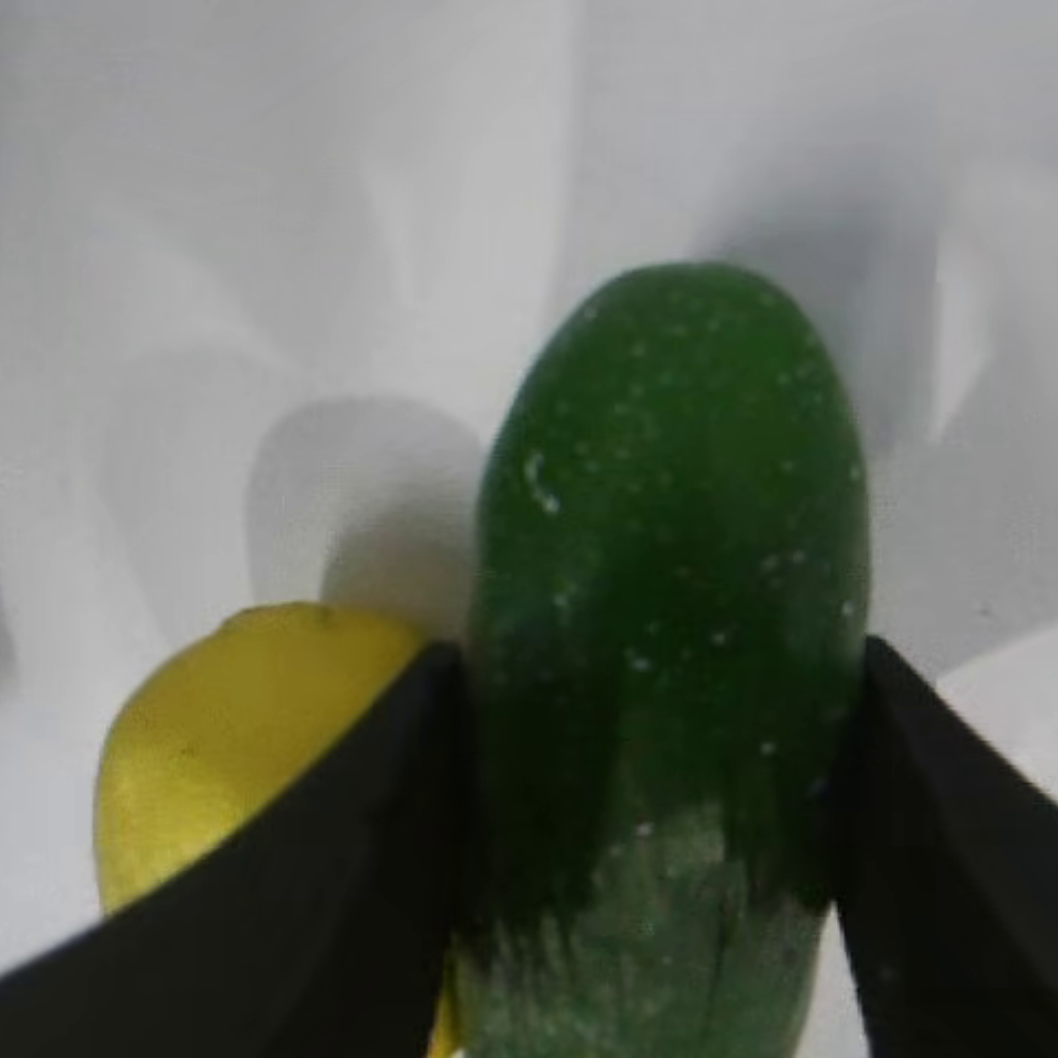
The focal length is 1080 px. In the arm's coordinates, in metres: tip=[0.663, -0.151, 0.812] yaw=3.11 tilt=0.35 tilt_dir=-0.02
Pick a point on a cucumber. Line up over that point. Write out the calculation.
Cucumber: at (666, 622)
Where the gripper would land: (648, 716)
Error right in the picture: about 0.007 m
Error up in the picture: about 0.024 m
Picture right, in the arm's axes = (cos(yaw), sin(yaw)) = (cos(3.11), sin(3.11)) = (-1.000, 0.032)
Picture up, in the arm's axes = (-sin(yaw), cos(yaw)) = (-0.032, -1.000)
Move = error right * picture right + error up * picture up = 0.007 * (-1.000, 0.032) + 0.024 * (-0.032, -1.000) = (-0.008, -0.024) m
Target = tip + move = (0.663, -0.151) + (-0.008, -0.024) = (0.655, -0.175) m
Length of the move = sqrt((-0.008)^2 + (-0.024)^2) = 0.025 m
Lined up to begin with (within 0.02 m)? 0.025 >= 0.02, so no
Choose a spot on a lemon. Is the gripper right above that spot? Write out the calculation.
Lemon: at (250, 704)
Where the gripper would land: (648, 716)
Error right in the picture: about -0.049 m
Error up in the picture: about -0.006 m
Picture right, in the arm's axes = (cos(yaw), sin(yaw)) = (cos(3.11), sin(3.11)) = (-1.000, 0.032)
Picture up, in the arm's axes = (-sin(yaw), cos(yaw)) = (-0.032, -1.000)
Move = error right * picture right + error up * picture up = -0.049 * (-1.000, 0.032) + (-0.006) * (-0.032, -1.000) = (0.049, 0.004) m
Target = tip + move = (0.663, -0.151) + (0.049, 0.004) = (0.712, -0.147) m
Length of the move = sqrt(0.049^2 + 0.004^2) = 0.049 m
Lined up (within 0.02 m)? 0.049 >= 0.02, so no
